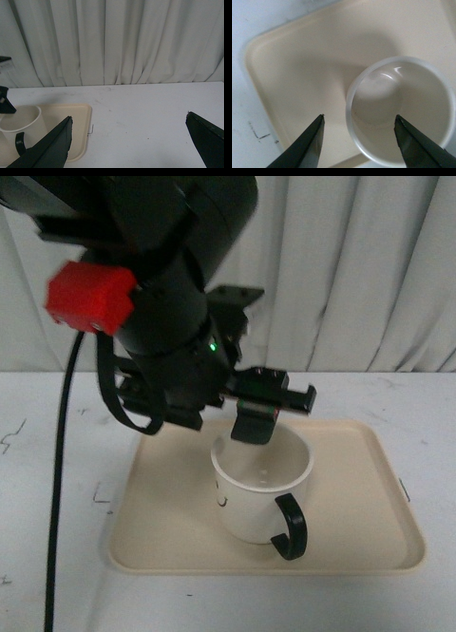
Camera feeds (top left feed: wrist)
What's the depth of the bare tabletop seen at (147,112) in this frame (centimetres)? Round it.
approximately 49 centimetres

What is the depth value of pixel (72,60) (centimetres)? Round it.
approximately 54 centimetres

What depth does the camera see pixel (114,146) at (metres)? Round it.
approximately 0.37 metres

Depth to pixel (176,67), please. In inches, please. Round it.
approximately 23 inches

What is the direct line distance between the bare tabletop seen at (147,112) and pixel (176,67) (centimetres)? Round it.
approximately 25 centimetres

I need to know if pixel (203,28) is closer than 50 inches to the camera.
yes

